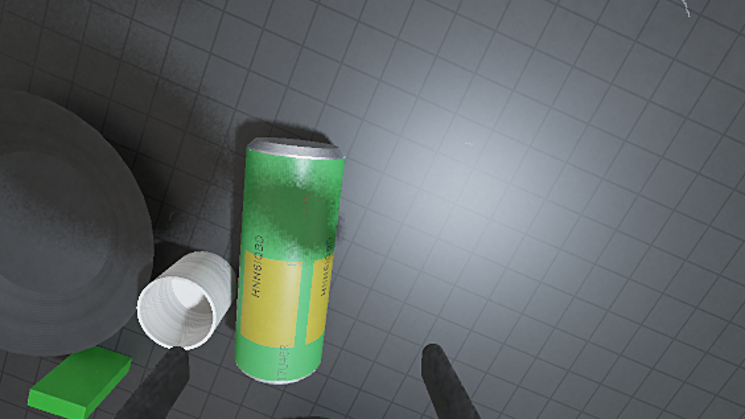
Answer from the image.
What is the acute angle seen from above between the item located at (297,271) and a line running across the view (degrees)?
82

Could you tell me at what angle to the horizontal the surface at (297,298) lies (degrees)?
24

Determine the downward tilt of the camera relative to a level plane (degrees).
77

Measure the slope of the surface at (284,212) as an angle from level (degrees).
1

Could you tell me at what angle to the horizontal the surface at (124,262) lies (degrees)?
27

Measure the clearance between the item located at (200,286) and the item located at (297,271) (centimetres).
0.8

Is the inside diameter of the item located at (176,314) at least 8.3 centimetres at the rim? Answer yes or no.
No.

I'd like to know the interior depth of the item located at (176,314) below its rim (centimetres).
4.0

